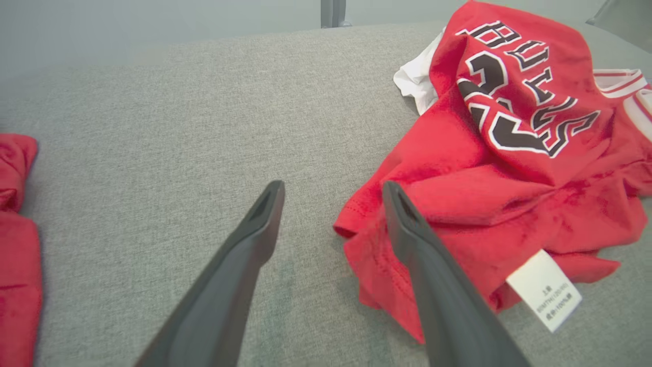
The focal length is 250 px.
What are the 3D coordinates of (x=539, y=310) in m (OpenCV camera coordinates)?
(0.105, 0.065, 0.117)

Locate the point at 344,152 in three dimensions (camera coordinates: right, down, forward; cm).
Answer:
(1.6, -2.0, 19.7)

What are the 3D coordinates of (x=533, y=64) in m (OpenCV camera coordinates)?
(0.166, -0.091, 0.191)

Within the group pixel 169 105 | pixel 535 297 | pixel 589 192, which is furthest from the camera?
pixel 169 105

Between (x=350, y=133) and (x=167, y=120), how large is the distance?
15.6cm

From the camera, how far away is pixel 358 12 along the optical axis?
52.1 centimetres

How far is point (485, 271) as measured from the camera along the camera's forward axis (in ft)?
0.403

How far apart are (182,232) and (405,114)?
7.83 inches

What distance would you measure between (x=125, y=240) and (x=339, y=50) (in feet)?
0.867

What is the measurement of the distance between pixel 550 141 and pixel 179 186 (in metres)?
0.300

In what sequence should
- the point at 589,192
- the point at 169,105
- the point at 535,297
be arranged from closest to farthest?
the point at 535,297 < the point at 589,192 < the point at 169,105

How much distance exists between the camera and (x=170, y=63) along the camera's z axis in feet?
0.841

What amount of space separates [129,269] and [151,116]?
132 millimetres

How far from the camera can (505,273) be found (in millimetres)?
123

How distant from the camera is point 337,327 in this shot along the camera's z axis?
0.137m

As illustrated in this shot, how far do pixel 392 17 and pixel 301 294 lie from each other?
2.002ft

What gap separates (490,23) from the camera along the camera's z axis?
0.198 meters

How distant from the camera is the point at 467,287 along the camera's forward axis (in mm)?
64

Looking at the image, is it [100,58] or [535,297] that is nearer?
[535,297]

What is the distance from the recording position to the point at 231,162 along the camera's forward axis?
188 millimetres

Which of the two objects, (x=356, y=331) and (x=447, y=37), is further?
(x=447, y=37)

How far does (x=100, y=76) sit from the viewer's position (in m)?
0.242

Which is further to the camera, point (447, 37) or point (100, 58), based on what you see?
point (100, 58)
